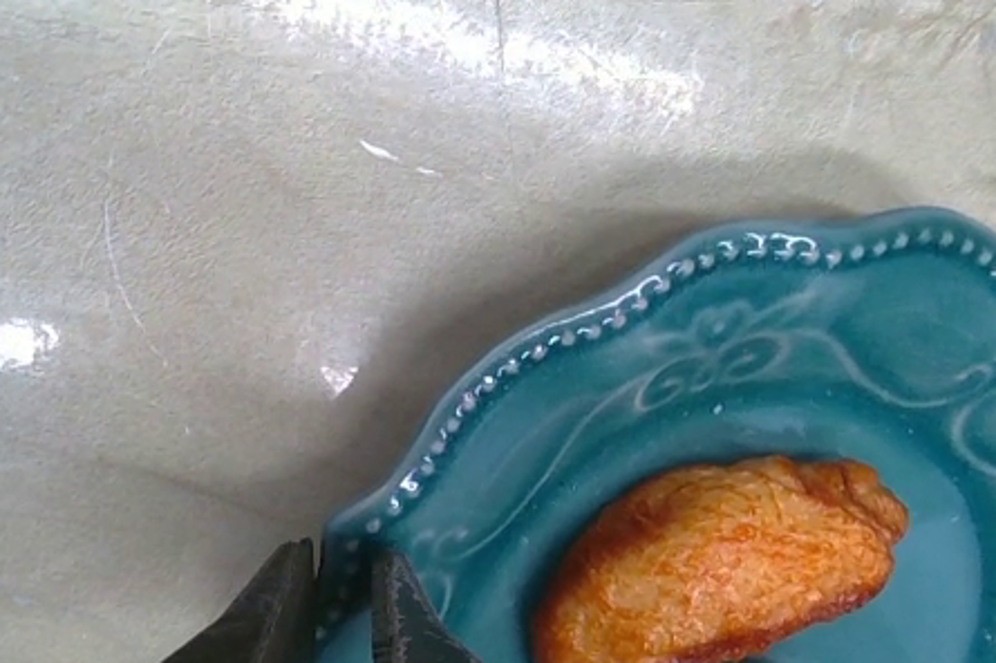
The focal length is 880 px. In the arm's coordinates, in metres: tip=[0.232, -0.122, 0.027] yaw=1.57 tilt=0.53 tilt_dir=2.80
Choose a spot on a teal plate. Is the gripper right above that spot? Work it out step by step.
Teal plate: pixel (891, 341)
Spot straight below the gripper: (342, 565)
Offset right in the picture ≈ 0.105 m
Offset up in the picture ≈ 0.033 m
Picture right, in the arm's axes = (cos(yaw), sin(yaw)) = (cos(1.57), sin(1.57)) = (0.001, 1.000)
Picture up, in the arm's axes = (-sin(yaw), cos(yaw)) = (-1.000, 0.001)
Move = offset right · picture right + offset up · picture up = 0.105 · (0.001, 1.000) + 0.033 · (-1.000, 0.001) = (-0.033, 0.105) m
Goal = tip + move = (0.232, -0.122) + (-0.033, 0.105) = (0.199, -0.017) m
Length of the move = √((-0.033)² + 0.105²) = 0.110 m
Lined up (within 0.02 m)? 0.110 ≥ 0.02, so no
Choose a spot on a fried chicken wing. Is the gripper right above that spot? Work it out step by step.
Fried chicken wing: pixel (712, 561)
Spot straight below the gripper: (342, 565)
Offset right in the picture ≈ 0.066 m
Offset up in the picture ≈ -0.003 m
Picture right, in the arm's axes = (cos(yaw), sin(yaw)) = (cos(1.57), sin(1.57)) = (0.001, 1.000)
Picture up, in the arm's axes = (-sin(yaw), cos(yaw)) = (-1.000, 0.001)
Move = offset right · picture right + offset up · picture up = 0.066 · (0.001, 1.000) + (-0.003) · (-1.000, 0.001) = (0.003, 0.066) m
Goal = tip + move = (0.232, -0.122) + (0.003, 0.066) = (0.235, -0.056) m
Length of the move = √(0.003² + 0.066²) = 0.066 m
Lined up (within 0.02 m)? 0.066 ≥ 0.02, so no
